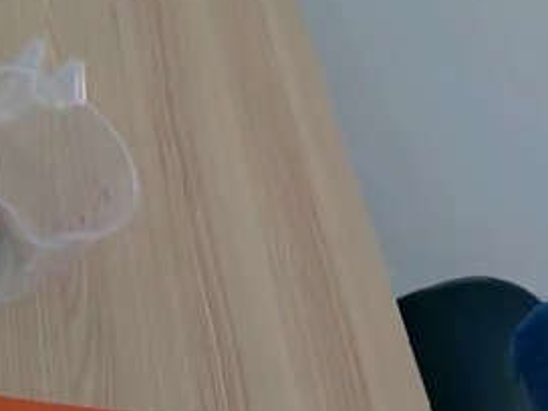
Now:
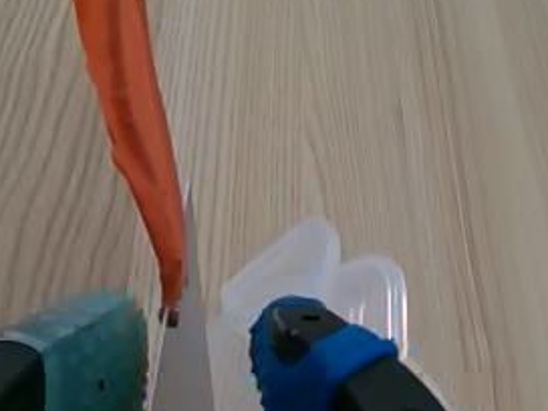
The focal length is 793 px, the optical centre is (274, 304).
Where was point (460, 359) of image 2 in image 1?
[158, 159]
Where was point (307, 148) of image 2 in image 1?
[46, 27]
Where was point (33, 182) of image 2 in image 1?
out of view
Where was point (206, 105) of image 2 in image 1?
out of view
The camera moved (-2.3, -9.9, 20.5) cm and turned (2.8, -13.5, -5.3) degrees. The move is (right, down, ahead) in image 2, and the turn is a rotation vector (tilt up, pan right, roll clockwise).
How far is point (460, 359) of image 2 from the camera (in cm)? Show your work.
Same point in image 1: (158, 159)
Lens distortion: small
Without the rotation = (158, 159) rotated by (-2.8, 13.5, 5.3) degrees = (358, 198)
Shift in y = 198 − 359 = -161 px
Pixels from centre = 198 − 304 = -106 px
Depth = (focal length × move down − pixels from centre × move ahead) / shift = (793 × (-9.9) − (-106) × 20.5) / (-161) = (-7850.7 − (-2173)) / (-161) = -5677.7 / (-161) = 35.3 cm
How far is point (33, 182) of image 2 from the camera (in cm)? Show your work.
Same point in image 1: out of view, so can't triangulate
Depth by eye ≈ 26.6 cm
